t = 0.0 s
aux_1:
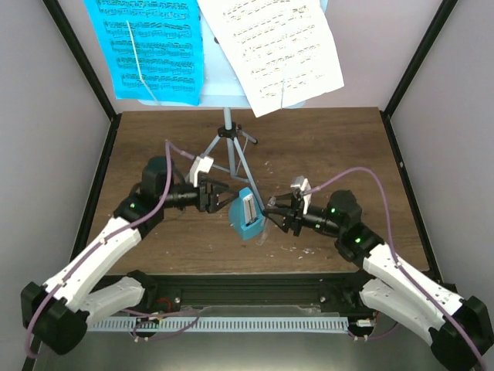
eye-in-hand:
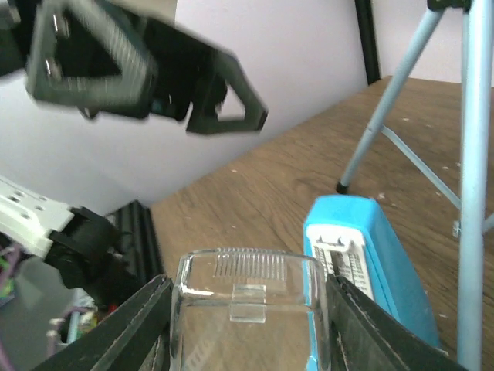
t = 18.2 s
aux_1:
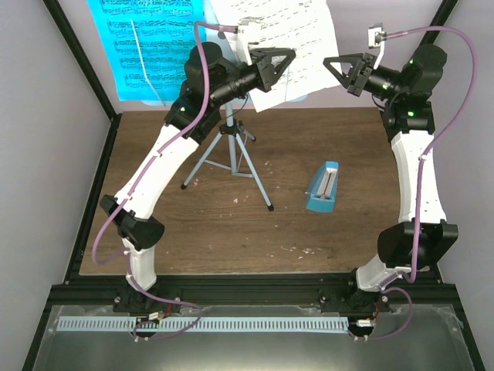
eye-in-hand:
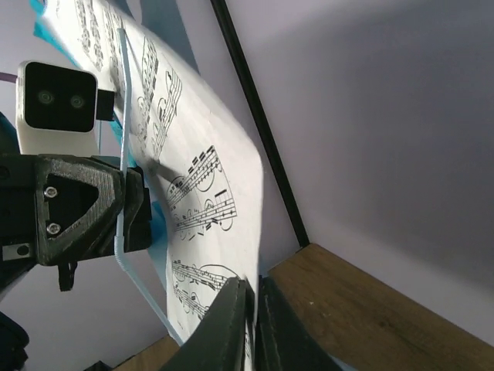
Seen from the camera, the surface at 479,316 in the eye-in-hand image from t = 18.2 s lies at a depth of 0.528 m.
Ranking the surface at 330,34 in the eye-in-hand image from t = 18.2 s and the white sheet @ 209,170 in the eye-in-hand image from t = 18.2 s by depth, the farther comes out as the surface at 330,34 in the eye-in-hand image from t = 18.2 s.
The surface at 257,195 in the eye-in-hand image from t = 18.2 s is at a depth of 0.092 m.
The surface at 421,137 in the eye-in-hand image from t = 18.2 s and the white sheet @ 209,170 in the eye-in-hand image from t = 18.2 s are 0.464 m apart.
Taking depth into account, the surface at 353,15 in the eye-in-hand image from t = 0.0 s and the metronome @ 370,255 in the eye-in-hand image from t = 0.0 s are 0.800 m apart.
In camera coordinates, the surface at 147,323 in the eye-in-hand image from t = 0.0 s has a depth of 0.063 m.
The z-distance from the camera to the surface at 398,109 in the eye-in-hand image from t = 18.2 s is 0.486 m.
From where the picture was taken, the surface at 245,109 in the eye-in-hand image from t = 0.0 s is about 0.186 m away.
